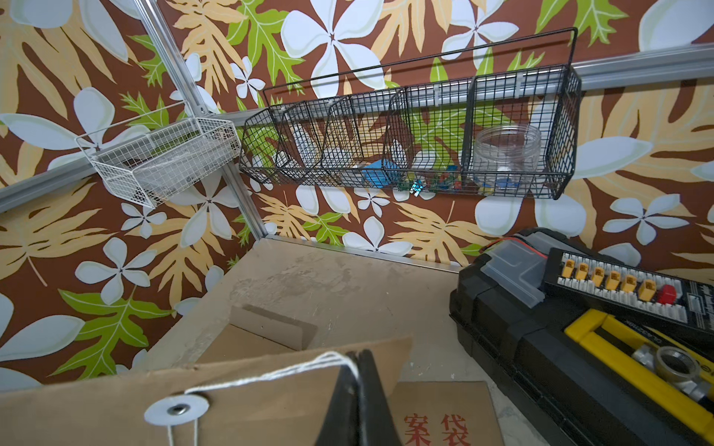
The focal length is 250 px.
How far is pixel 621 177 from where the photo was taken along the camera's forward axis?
404 millimetres

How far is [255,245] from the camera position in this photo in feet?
2.924

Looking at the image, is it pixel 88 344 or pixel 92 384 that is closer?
pixel 92 384

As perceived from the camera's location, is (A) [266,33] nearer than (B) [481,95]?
No

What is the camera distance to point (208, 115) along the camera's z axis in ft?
2.330

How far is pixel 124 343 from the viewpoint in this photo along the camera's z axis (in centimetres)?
62.7

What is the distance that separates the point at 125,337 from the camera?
2.066 feet

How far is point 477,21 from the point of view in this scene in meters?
0.369

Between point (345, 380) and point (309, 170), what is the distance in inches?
19.42

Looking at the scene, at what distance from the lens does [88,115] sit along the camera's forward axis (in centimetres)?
53.3

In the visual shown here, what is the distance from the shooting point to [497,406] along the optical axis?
0.398 m

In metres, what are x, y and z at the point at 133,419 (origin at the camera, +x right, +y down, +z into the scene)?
(-0.098, 0.081, 0.110)

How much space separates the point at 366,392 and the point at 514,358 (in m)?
0.345

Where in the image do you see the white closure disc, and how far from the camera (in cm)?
(175, 409), 11.5 cm

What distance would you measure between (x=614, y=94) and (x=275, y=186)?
0.768m

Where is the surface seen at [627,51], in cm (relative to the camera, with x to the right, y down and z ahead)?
(35.3, -20.7, 32.4)

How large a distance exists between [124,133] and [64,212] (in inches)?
7.81

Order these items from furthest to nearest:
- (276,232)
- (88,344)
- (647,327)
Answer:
(276,232), (88,344), (647,327)

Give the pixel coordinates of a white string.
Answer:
(270, 376)
